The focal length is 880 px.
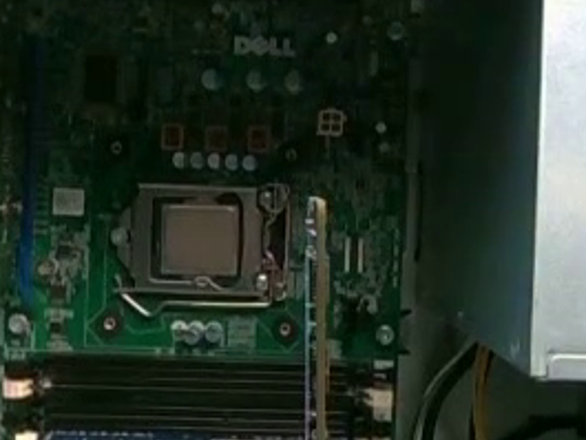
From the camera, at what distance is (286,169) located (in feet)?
1.232

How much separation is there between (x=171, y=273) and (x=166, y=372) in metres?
0.042

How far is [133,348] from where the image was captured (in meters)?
0.375

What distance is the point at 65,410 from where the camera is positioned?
0.367 meters

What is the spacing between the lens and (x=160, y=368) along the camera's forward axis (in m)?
0.373

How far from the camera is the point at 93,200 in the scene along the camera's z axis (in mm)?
371

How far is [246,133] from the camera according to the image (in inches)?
14.69

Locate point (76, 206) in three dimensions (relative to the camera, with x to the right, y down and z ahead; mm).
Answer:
(-92, -6, 369)

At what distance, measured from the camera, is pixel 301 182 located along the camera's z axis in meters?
0.377

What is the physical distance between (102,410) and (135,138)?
0.376 feet

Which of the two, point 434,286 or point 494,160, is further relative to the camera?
point 434,286

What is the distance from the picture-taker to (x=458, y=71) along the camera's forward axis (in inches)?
13.02

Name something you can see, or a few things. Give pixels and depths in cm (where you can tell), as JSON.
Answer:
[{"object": "stick", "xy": [321, 385]}, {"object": "square silver processor socket", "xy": [200, 244], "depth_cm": 37.0}]

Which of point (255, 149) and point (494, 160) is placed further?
point (255, 149)

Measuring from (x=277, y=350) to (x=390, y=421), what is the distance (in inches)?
2.17

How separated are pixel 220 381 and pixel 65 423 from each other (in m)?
0.066

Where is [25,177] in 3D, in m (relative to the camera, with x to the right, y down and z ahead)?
(-0.109, -0.017, 0.353)
